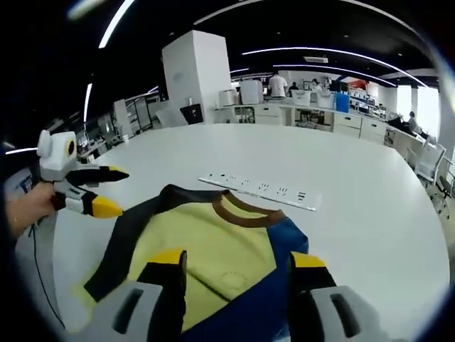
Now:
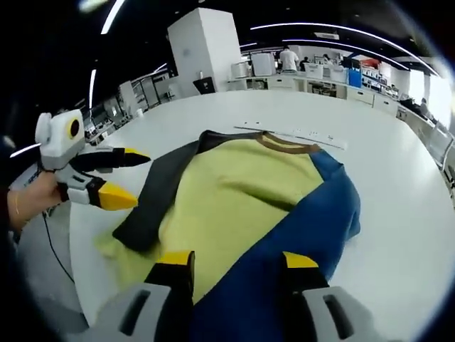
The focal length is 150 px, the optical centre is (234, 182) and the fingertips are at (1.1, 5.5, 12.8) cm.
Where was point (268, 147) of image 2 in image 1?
[222, 216]
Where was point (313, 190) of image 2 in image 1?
[262, 278]
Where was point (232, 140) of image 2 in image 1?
[189, 202]
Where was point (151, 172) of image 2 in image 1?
[115, 230]
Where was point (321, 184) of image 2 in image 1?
[273, 270]
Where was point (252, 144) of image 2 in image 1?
[207, 211]
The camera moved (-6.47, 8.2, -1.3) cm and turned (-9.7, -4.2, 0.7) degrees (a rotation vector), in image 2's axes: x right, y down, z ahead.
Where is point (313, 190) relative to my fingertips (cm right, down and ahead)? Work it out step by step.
Same point in image 1: (262, 278)
Lens distortion: too large to triangulate
Depth by eye ≈ 17.2 cm
Right of the camera ≈ 10.0 cm
Down from the camera ≈ 1.0 cm
From the fingertips = (right, down, depth) − fingertips = (10.0, 1.0, 17.2) − (1.1, 5.5, 12.8) = (8.9, -4.5, 4.4) cm
Between the fingers? no
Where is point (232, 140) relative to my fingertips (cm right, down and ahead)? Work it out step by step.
Same point in image 1: (189, 202)
Lens distortion: small
Without the rotation = (189, 202) rotated by (9.7, 4.2, -0.7) degrees = (201, 177)
Disparity in y = 177 − 140 = 37 px
Pixels from centre = 177 − 182 = -5 px
Depth = (focal length × move down − pixels from centre × move ahead) / disparity = (150 × 8.2 − (-5) × (-1.3)) / 37 = (1230 − 6.5) / 37 = 1223.5 / 37 = 33.1 cm
Right of the camera ≈ -0.4 cm
Down from the camera ≈ -9.7 cm
From the fingertips = (right, down, depth) − fingertips = (-0.4, -9.7, 33.1) − (1.1, 5.5, 12.8) = (-1.5, -15.2, 20.3) cm
Between the fingers? no
